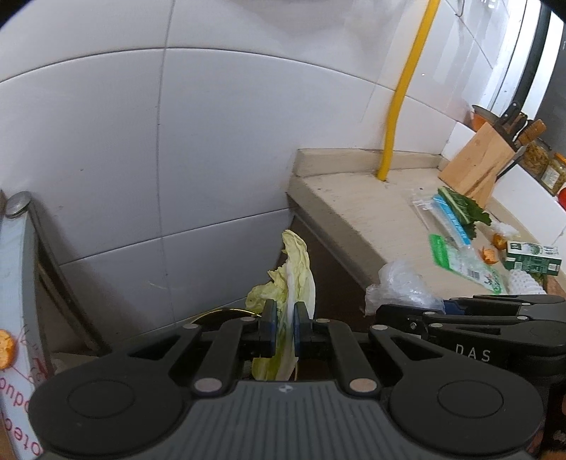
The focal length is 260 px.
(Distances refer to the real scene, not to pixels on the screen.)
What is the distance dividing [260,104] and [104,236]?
0.832 feet

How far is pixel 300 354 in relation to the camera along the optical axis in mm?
95

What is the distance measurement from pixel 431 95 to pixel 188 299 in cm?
66.5

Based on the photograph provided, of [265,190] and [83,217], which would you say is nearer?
[83,217]

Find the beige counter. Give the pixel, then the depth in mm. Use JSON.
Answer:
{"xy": [357, 215], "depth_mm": 354}

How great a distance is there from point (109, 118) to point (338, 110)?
1.023 ft

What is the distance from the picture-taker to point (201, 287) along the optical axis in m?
0.47

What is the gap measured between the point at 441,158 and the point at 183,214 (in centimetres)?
72.5

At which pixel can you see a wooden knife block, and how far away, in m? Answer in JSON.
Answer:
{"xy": [477, 159], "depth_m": 0.505}

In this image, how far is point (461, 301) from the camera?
16.4cm

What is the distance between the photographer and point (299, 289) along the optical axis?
156 mm

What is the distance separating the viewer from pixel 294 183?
1.315ft

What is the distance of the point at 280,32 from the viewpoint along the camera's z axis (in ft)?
0.73

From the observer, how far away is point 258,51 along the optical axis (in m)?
0.23

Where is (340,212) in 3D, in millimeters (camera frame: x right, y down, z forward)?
(75, -42, 347)

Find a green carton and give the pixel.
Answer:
(530,258)

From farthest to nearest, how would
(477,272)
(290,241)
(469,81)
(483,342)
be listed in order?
(469,81) > (477,272) > (290,241) > (483,342)

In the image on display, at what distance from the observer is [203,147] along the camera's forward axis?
0.29m

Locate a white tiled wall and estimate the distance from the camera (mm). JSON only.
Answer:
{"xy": [159, 141], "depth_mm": 246}

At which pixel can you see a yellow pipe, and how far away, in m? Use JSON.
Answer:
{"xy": [397, 104], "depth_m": 0.393}

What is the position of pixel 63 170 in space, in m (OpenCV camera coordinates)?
(-0.228, -0.076, 0.192)

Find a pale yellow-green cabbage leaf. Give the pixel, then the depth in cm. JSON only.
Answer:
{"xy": [295, 268], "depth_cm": 16.7}

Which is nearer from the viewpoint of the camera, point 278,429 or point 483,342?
point 278,429
